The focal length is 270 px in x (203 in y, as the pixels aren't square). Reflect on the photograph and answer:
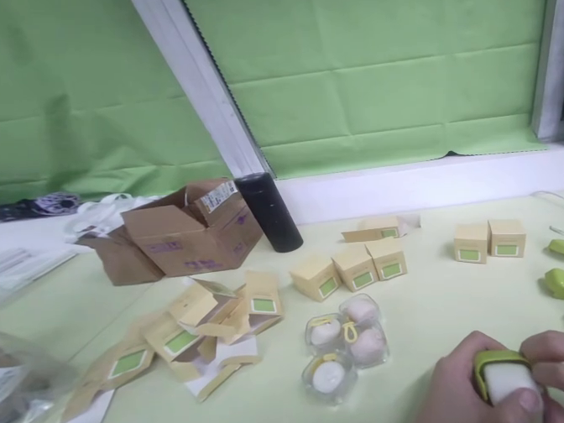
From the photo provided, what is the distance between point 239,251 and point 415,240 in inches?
14.34

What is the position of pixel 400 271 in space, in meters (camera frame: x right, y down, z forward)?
(0.193, 0.138, 0.430)

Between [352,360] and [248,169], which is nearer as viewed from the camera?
[352,360]

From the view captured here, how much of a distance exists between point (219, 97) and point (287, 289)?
53.0 centimetres

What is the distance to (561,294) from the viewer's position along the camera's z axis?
0.272 metres

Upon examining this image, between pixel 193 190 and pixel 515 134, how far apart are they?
80.4 centimetres

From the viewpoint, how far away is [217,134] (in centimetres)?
68.8

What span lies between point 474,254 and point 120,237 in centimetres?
64.3

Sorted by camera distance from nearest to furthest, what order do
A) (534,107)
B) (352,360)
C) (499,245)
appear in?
1. (352,360)
2. (499,245)
3. (534,107)

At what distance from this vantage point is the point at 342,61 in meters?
0.513

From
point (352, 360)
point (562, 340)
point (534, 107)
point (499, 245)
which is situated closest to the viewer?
point (562, 340)

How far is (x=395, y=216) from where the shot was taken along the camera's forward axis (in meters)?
0.539

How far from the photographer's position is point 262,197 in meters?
0.546

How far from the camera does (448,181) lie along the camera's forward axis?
55.0 centimetres

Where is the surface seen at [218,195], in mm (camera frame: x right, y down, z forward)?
(-115, -43, 599)

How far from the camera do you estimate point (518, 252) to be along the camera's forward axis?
1.166 ft

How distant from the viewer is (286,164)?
2.354 ft

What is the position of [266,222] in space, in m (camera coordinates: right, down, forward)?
(-0.025, 0.027, 0.574)

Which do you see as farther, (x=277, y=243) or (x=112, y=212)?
(x=112, y=212)

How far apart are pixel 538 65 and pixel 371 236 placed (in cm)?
62.4

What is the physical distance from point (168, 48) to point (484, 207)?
783mm

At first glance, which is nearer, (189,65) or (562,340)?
(562,340)

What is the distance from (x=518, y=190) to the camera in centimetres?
50.7
